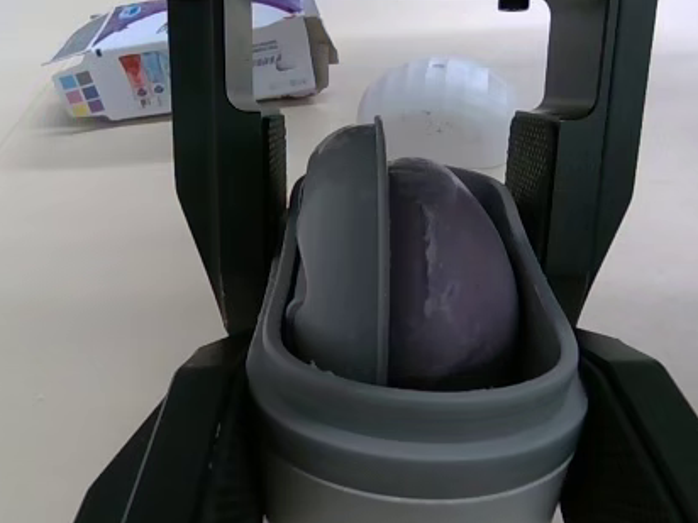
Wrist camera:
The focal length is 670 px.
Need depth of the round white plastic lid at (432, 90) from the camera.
26.9cm.
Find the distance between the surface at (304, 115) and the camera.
32.5cm.
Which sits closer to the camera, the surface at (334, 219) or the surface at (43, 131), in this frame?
The surface at (334, 219).
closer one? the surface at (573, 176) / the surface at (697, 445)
The surface at (697, 445).
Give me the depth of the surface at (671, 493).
6.1cm.
